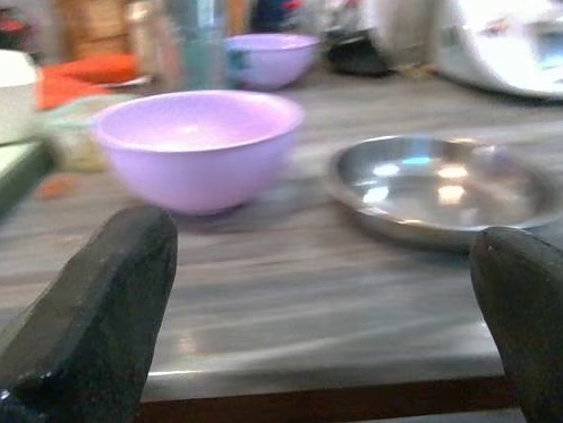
Question: what's the real distance the spot at column 22, row 84 to the spot at column 508, row 238
A. 711 mm
B. 409 mm
C. 1237 mm
Answer: B

Question: Identify the one closer to the camera: the spot at column 261, row 259 or the spot at column 363, row 309.
A. the spot at column 261, row 259
B. the spot at column 363, row 309
Answer: B

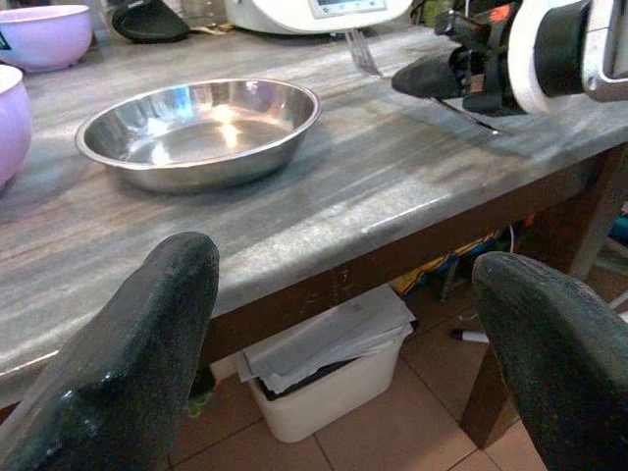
Question: what's the real distance the spot at column 319, row 372 to the spot at column 158, row 143
A. 1166 mm
B. 245 mm
C. 534 mm
Answer: C

Question: Identify the one closer to the camera: the spot at column 190, row 358 or the spot at column 378, row 417.
A. the spot at column 378, row 417
B. the spot at column 190, row 358
Answer: B

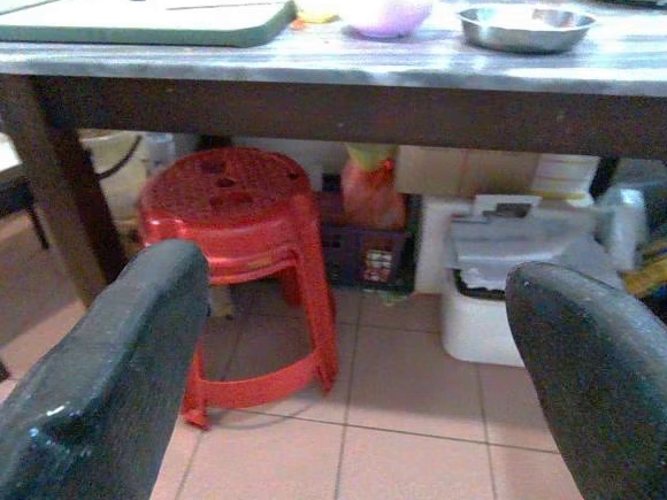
Question: what's the real distance the spot at column 251, row 170 to the spot at column 135, row 269
A. 184 mm
B. 379 mm
C. 780 mm
Answer: C

Question: Identify the one closer to the camera: the spot at column 403, row 195 or the spot at column 454, row 293.
A. the spot at column 454, row 293
B. the spot at column 403, row 195
Answer: A

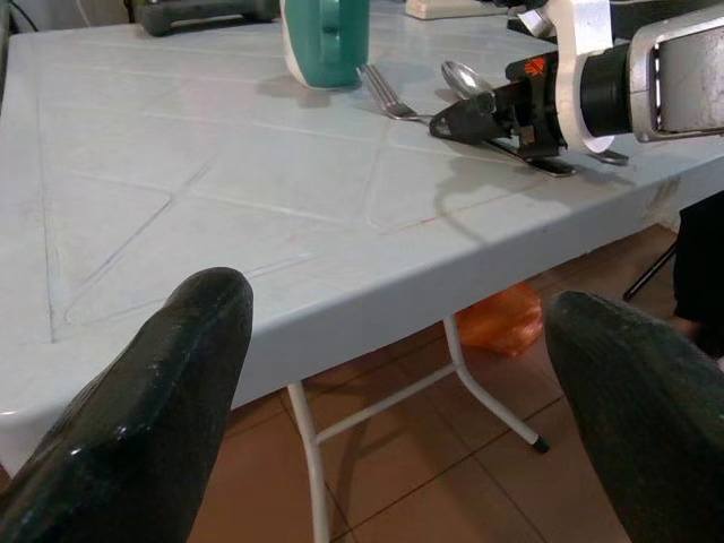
Question: what's the real distance the spot at column 467, row 466 to the spot at column 431, row 170
A. 374 mm
B. 757 mm
C. 185 mm
Answer: B

Question: Identify the one closer to the camera: the spot at column 186, row 253 or the spot at column 640, row 433.
A. the spot at column 186, row 253
B. the spot at column 640, row 433
Answer: B

